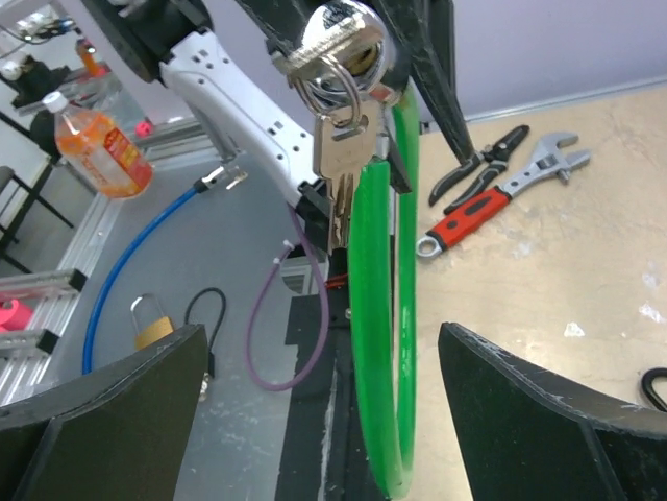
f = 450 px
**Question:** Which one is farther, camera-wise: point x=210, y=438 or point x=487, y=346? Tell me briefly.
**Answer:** It would be point x=210, y=438.

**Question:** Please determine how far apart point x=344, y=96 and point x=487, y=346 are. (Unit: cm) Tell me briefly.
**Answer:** 7.3 centimetres or so.

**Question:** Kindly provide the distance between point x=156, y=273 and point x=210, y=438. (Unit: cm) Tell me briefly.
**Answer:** About 28.7 centimetres, straight-line.

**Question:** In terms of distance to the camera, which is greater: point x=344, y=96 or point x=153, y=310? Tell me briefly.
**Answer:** I'd go with point x=153, y=310.

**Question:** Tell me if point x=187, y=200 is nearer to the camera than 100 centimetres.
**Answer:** Yes.

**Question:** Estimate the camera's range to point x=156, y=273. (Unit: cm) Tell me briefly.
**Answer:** Close to 67.8 centimetres.

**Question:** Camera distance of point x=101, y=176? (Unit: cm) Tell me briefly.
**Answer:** That's 76.6 centimetres.

